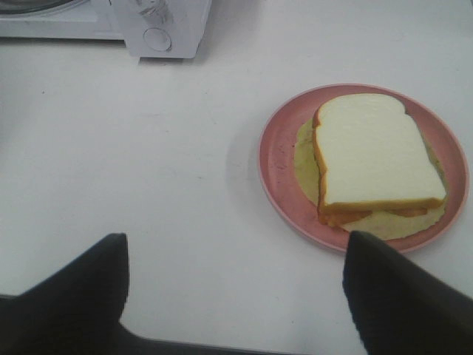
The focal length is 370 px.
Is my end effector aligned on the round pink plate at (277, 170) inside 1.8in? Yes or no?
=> no
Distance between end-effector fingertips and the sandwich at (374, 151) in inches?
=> approximately 10.6in
